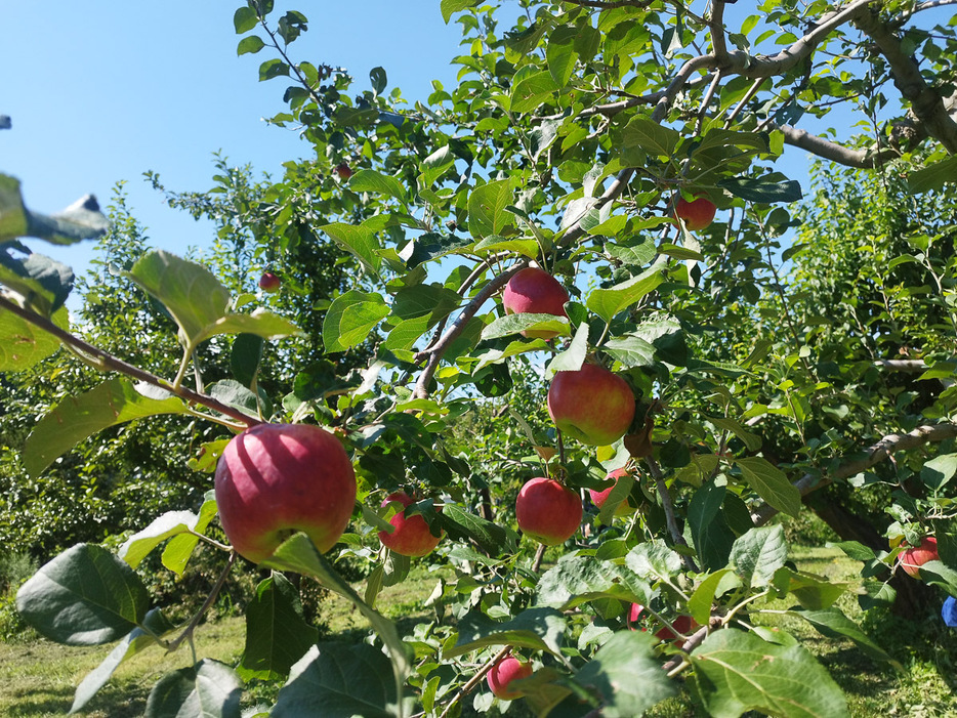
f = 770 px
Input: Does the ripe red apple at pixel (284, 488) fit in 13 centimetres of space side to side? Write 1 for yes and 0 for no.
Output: 1
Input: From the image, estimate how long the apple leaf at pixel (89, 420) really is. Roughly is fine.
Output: 9 centimetres
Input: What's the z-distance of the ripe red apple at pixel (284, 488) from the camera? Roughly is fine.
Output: 42 centimetres
